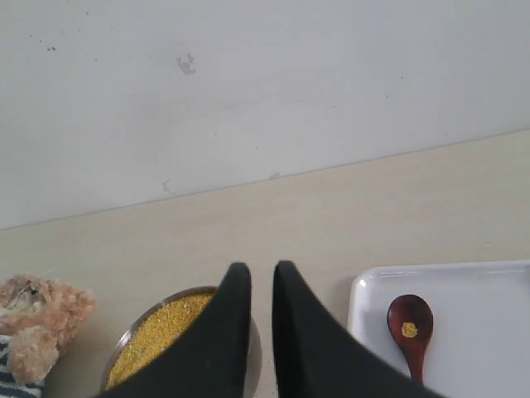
Estimate how far the tray seen at (x=477, y=358) lies from the round metal bowl seen at (x=254, y=343) in the physical scene. Answer in a sentence. They're about 19.1 centimetres apart.
Looking at this photo, what's the depth of the round metal bowl? Answer in a sentence. I'd say 35.9 centimetres.
Okay, and how long is the spoon? Answer in a sentence. That's around 7.1 centimetres.
